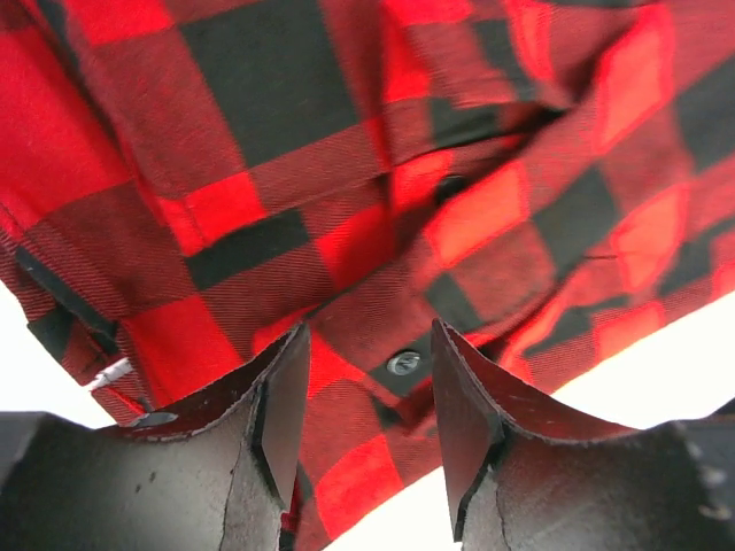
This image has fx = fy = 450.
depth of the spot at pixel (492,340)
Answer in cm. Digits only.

19.3

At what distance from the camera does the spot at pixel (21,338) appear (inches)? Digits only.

5.2

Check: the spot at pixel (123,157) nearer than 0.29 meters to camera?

Yes.

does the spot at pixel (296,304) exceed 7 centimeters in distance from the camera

Yes.

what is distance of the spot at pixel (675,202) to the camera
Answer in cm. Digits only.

19.4

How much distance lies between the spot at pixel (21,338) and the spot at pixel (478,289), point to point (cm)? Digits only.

15.0

